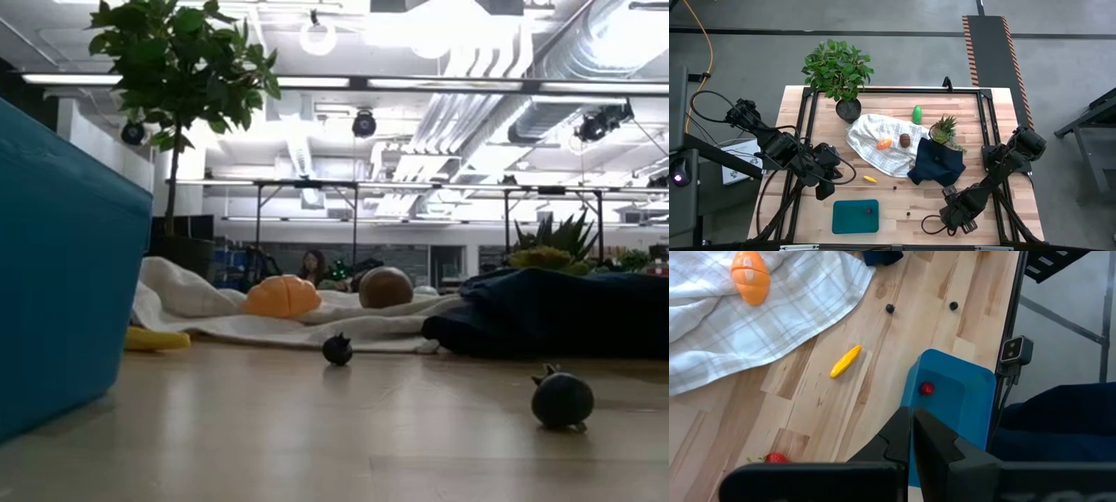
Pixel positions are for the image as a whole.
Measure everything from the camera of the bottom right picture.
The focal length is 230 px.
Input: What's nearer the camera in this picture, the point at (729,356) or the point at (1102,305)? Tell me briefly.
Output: The closer one is the point at (729,356).
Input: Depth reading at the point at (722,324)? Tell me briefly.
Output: Close to 310 millimetres.
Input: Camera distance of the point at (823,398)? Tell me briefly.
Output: It's roughly 338 millimetres from the lens.
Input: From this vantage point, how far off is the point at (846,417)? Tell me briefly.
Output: Depth: 343 millimetres.
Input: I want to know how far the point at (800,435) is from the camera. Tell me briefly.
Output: 321 millimetres or so.
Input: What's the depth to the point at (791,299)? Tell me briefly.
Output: 343 millimetres.
